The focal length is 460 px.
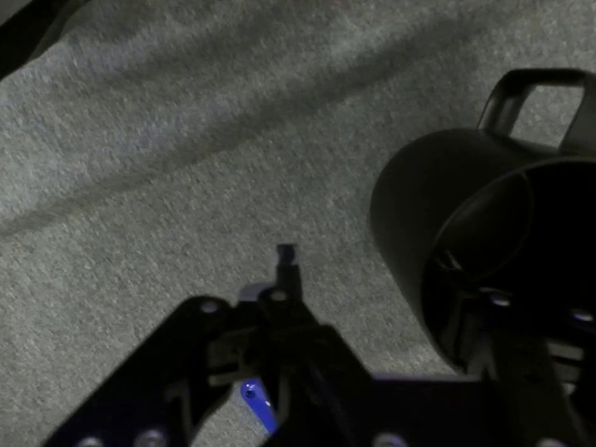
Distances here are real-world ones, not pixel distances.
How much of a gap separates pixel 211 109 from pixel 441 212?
0.130 metres

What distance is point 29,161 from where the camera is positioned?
0.232 meters

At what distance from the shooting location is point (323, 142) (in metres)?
0.239

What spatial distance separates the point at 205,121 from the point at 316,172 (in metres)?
0.064

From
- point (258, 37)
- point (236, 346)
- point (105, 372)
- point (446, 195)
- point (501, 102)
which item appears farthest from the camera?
point (105, 372)

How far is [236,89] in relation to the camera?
22.6 centimetres

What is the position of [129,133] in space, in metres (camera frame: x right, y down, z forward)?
(-0.086, -0.046, 0.230)

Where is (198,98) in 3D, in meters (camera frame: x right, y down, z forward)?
(-0.050, -0.063, 0.226)

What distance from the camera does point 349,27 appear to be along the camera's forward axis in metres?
0.221

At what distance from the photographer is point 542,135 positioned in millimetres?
246

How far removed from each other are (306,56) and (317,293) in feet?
0.424

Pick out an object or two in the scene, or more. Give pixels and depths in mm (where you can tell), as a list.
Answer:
- cup (411, 187): 185 mm
- cutter (258, 403)

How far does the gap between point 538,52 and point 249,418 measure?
264 millimetres

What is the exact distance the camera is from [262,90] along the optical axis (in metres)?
0.228

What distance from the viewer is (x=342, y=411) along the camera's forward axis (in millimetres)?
75

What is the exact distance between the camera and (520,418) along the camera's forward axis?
7.5cm

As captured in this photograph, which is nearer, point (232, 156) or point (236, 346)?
point (236, 346)

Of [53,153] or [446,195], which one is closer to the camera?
[446,195]
